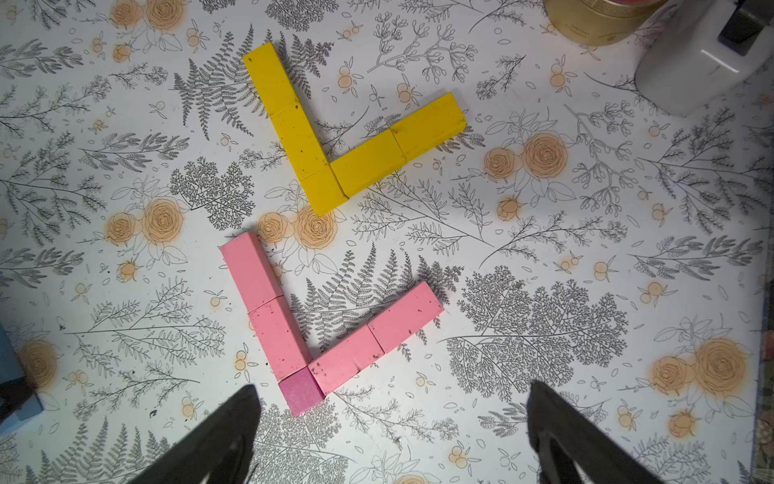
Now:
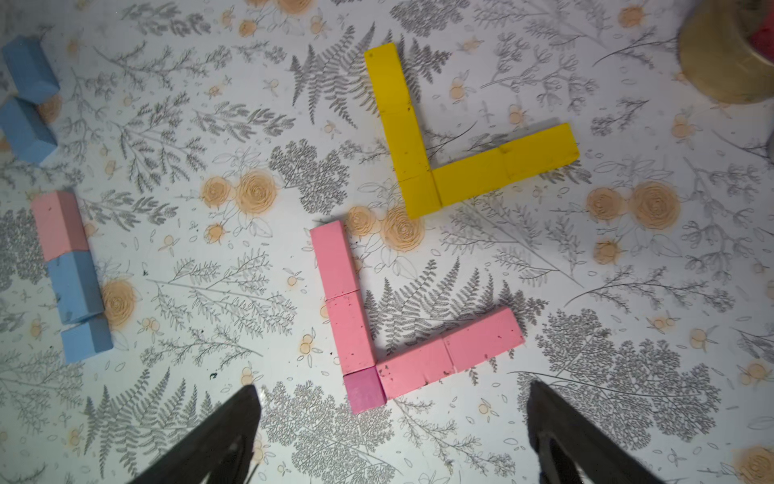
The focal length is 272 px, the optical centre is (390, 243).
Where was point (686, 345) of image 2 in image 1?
[591, 279]
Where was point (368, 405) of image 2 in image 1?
[306, 404]
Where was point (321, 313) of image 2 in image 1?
[250, 327]
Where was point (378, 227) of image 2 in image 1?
[291, 230]
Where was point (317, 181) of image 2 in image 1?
[222, 197]
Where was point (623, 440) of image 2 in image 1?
[550, 379]
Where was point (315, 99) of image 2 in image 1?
[205, 113]
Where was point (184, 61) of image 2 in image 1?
[61, 99]
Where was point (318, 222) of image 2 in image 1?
[230, 237]
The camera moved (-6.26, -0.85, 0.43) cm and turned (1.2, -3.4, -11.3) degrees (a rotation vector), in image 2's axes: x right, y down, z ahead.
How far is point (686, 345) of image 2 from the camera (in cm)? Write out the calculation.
Match in image 1: (591, 279)
Lens distortion: small
Without the rotation = (591, 279) rotated by (-1.2, 3.4, 11.3) degrees = (606, 329)
Parallax in x = 606 - 686 = -80 px
Pixels from centre = 606 - 390 = 216 px
Depth = (focal length * move right - pixels from centre * move ahead) / parallax = (272 * (-6.26) - 216 * 0.43) / (-80) = (-1702.72 - 92.88) / (-80) = -1795.6 / (-80) = 22.4 cm
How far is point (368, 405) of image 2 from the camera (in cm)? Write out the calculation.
Match in image 1: (306, 404)
Lens distortion: small, but non-square pixels can throw off triangulation
Depth ~ 22.8 cm
